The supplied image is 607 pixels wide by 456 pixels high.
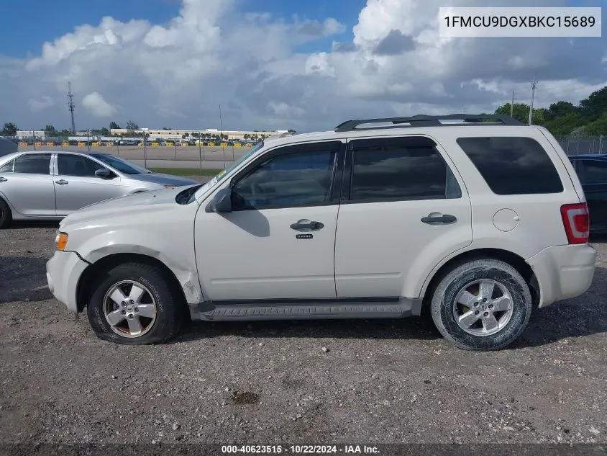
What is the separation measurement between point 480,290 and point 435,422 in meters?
1.38

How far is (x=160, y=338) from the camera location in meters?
4.62

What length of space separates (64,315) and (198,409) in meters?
2.52

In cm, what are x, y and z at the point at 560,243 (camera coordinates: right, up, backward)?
(210, -12, -440)

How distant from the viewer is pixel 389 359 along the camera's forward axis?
4.40 m

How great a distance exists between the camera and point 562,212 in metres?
4.37

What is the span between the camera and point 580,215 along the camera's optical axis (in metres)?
4.39

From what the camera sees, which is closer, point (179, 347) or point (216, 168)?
point (179, 347)

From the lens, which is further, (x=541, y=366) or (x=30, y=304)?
(x=30, y=304)

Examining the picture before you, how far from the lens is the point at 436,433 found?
3333 mm

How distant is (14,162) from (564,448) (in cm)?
1048

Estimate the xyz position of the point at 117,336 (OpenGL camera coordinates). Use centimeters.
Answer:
(-161, -94, -467)

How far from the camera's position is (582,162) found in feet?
30.1

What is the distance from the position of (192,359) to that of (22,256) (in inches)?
195

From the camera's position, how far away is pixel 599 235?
9871 millimetres

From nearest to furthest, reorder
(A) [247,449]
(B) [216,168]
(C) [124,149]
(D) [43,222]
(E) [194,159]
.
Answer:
(A) [247,449], (D) [43,222], (B) [216,168], (E) [194,159], (C) [124,149]

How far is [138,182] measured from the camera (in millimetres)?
10072

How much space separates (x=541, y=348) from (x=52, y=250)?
7.18 m

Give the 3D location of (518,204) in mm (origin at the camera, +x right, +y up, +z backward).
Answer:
(1754, 193, -4378)

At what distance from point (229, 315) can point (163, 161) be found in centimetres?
3545

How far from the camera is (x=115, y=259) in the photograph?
15.2 feet

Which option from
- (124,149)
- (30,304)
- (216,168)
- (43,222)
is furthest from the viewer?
(124,149)
